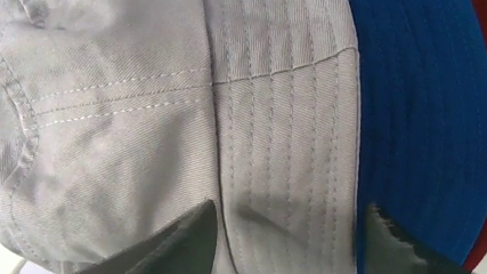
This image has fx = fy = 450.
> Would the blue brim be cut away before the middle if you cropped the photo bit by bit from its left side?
No.
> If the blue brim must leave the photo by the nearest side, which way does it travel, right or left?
Right.
